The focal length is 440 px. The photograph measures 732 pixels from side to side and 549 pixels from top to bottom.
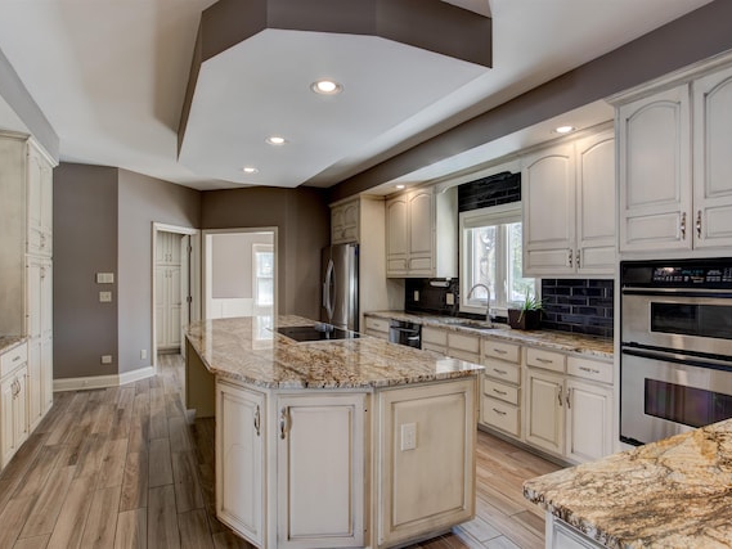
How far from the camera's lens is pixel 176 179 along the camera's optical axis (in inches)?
219

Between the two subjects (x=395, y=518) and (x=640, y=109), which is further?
(x=640, y=109)

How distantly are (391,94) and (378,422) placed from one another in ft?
5.52

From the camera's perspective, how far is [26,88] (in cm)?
288

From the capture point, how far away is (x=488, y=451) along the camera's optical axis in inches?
128

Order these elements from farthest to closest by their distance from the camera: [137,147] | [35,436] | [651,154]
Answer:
[137,147] > [35,436] > [651,154]

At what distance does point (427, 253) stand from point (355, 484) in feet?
9.79

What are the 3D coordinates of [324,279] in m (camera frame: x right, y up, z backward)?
(-0.55, -0.07, -5.82)

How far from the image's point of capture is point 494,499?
2.54 metres

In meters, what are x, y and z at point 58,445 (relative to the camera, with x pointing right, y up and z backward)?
(-2.32, -1.29, -3.27)

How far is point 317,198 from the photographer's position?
6130 millimetres

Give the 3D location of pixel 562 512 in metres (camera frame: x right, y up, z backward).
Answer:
(0.36, -0.44, -0.81)

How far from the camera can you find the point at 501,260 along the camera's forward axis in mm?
4186

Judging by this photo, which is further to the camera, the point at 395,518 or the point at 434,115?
the point at 434,115

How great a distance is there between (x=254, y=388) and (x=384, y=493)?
74 centimetres

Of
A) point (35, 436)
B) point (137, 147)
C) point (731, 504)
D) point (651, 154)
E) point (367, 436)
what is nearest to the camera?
point (731, 504)

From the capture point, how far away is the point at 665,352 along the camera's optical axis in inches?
89.4

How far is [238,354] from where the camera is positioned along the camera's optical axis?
2478 millimetres

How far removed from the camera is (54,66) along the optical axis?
2.59m

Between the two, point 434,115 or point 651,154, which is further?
point 434,115

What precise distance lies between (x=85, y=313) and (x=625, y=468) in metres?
5.35

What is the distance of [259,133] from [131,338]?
346 cm

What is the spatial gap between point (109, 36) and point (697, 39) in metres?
2.86
